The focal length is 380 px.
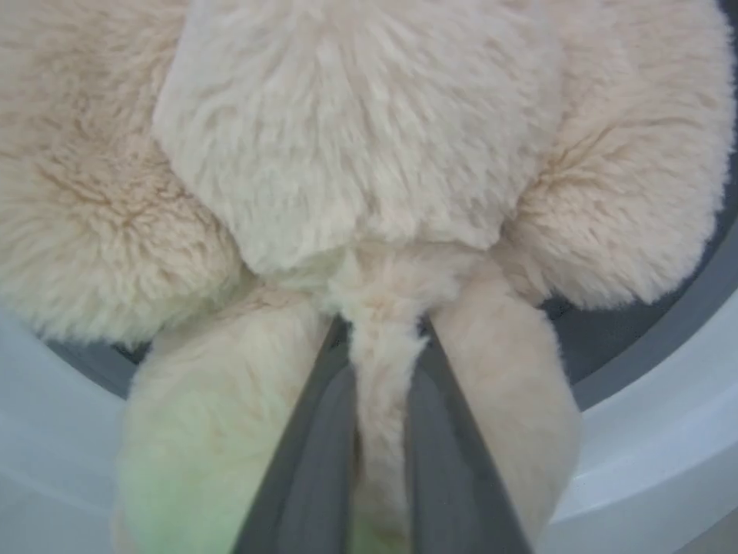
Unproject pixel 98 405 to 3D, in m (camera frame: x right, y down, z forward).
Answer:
(-0.148, 0.070, 0.210)

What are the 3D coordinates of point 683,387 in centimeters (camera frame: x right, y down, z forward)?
(18.0, 6.4, 19.9)

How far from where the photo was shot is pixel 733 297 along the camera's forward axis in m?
0.166

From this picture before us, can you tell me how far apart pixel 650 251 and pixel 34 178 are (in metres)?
0.152

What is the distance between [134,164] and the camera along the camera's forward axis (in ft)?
0.298

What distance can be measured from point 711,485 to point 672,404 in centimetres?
7.8

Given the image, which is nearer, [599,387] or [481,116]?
[481,116]

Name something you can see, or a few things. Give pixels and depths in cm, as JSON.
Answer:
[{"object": "fluffy cream-beige stuffed toy", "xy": [367, 138], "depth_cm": 7.9}]

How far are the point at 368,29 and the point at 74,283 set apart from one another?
86mm

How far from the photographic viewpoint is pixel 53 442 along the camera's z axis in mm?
220

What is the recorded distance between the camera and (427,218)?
84 millimetres

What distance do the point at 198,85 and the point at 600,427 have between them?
10.36 inches

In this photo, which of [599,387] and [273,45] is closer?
[273,45]

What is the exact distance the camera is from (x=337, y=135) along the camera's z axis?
3.12 inches

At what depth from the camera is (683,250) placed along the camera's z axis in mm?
96

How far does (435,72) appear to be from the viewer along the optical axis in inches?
3.00

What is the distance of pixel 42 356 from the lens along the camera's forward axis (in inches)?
7.42

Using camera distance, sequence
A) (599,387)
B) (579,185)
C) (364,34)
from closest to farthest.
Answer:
1. (364,34)
2. (579,185)
3. (599,387)
